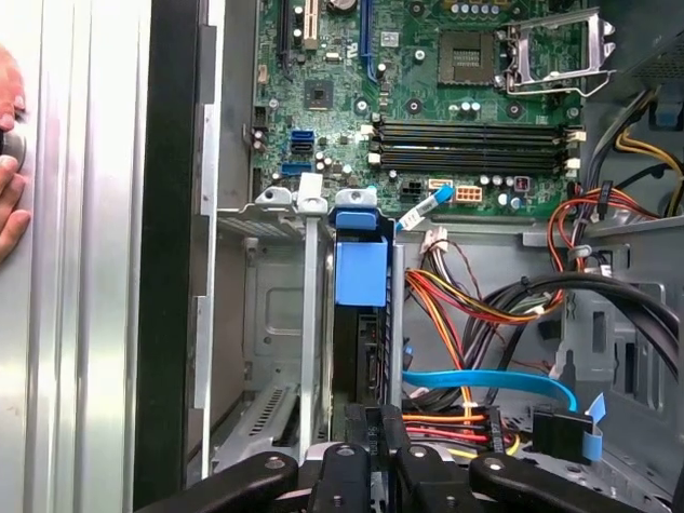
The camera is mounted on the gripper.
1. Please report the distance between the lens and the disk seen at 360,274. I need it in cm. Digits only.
17.8
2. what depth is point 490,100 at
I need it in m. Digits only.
0.322
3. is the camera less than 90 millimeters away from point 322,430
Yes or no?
No
